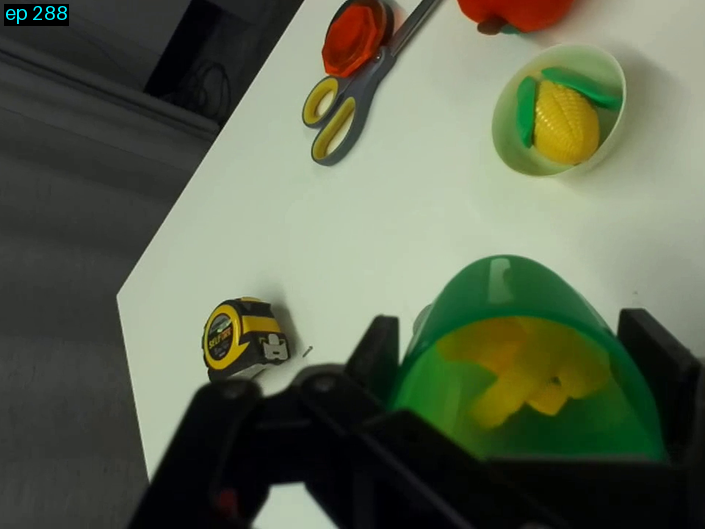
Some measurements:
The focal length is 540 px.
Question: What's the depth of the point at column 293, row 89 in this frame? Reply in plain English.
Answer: Roughly 57.1 cm from the viewpoint.

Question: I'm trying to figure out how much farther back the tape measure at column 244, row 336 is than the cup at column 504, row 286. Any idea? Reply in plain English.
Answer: About 31.2 cm.

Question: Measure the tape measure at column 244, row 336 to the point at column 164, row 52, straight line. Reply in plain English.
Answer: 262.3 cm or so.

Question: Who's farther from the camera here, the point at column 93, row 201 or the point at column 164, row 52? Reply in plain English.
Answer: The point at column 164, row 52 is further away.

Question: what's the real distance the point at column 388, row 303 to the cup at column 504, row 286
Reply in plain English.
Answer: My estimate is 26.2 cm.

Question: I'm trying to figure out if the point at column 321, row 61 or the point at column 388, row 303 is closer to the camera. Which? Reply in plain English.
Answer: It looks like the point at column 388, row 303 is nearer.

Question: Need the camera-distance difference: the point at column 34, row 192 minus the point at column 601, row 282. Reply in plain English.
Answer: By about 116.2 cm.

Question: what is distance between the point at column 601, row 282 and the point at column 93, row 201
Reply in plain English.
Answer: ~151.6 cm

